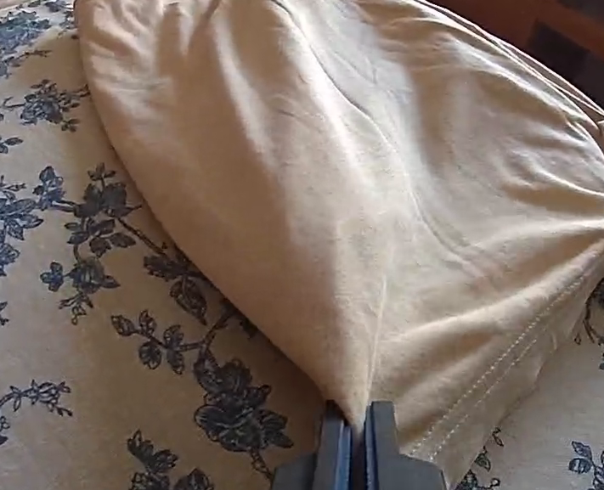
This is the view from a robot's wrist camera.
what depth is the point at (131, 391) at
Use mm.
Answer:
Its depth is about 143 millimetres.
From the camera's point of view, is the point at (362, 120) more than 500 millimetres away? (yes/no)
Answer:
No
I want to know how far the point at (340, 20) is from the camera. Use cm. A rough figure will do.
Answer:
The point at (340, 20) sits about 26 centimetres away.
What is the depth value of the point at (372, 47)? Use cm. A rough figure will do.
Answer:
Depth: 25 centimetres.
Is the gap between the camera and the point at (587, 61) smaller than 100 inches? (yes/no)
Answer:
Yes
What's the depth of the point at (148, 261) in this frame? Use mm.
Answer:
Somewhere near 178 millimetres.
